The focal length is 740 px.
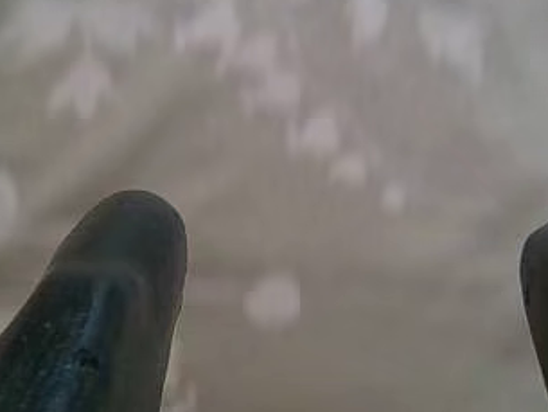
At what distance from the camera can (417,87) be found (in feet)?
1.090

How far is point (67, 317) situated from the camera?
2.70 inches

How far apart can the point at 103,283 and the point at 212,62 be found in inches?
10.76

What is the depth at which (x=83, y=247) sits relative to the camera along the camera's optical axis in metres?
0.085

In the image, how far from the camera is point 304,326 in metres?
0.296

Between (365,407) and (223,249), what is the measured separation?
0.283 feet

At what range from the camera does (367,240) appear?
0.307 m

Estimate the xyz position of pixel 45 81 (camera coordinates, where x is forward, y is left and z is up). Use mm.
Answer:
(332, 102, 56)

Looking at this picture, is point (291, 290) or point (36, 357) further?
point (291, 290)

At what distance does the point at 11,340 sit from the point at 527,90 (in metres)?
0.306

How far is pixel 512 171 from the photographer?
0.317m

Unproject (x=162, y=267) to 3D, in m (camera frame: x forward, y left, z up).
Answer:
(0.091, 0.014, -0.008)

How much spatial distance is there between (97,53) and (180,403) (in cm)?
16.2

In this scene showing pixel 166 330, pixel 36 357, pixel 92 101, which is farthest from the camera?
pixel 92 101

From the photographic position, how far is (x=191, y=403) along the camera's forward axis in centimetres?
29.1

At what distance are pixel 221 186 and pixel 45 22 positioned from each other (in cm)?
11.7

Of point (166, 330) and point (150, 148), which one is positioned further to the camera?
point (150, 148)

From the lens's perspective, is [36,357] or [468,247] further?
[468,247]

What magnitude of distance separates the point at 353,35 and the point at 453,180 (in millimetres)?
85

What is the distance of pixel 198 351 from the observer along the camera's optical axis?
0.294 m

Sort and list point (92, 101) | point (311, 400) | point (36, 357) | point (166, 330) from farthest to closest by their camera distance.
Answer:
point (92, 101)
point (311, 400)
point (166, 330)
point (36, 357)

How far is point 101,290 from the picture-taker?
73 mm

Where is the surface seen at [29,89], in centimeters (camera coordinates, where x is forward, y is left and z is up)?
(33.0, 10.9, 5.2)
